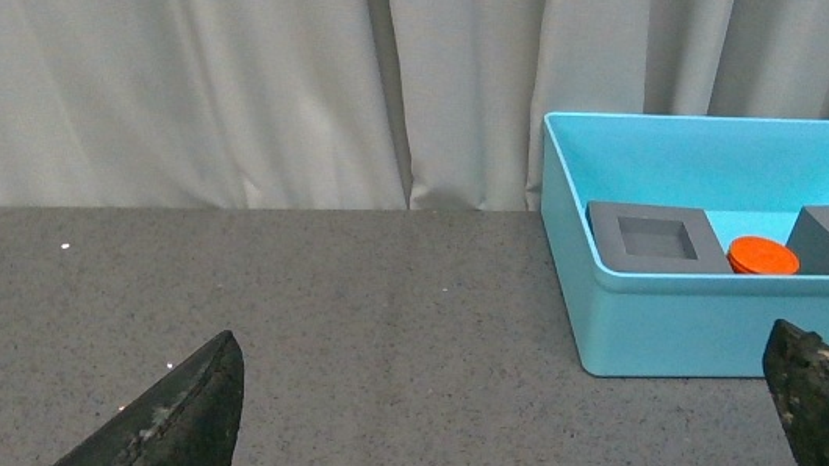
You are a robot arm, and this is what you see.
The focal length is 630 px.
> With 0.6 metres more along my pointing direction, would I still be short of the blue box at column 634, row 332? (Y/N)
N
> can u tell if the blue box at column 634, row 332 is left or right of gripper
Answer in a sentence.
With respect to the fingers, the blue box at column 634, row 332 is located on the right.
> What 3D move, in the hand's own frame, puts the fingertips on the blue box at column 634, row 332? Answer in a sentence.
In the end effector's own frame, reaching the blue box at column 634, row 332 takes a move of 0.121 metres to the right, 0.198 metres down and 0.245 metres forward.
